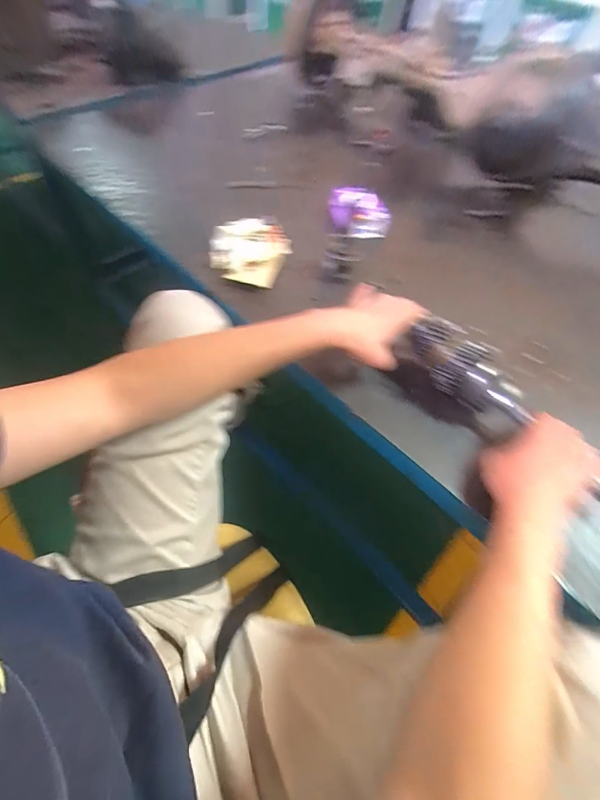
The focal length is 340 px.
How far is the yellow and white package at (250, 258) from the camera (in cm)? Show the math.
Edges: (209, 252), (292, 252)
Physical span ~ 14.5 cm
Span in pixels = 292 - 209 = 83 px
Distance from the camera = focal length * physical span / span in pixels = 340 * 14.5 / 83 = 59.4 cm
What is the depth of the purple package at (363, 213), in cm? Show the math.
Edges: (328, 213), (391, 213)
Physical span ~ 12.3 cm
Span in pixels = 391 - 328 = 63 px
Distance from the camera = focal length * physical span / span in pixels = 340 * 12.3 / 63 = 66.4 cm
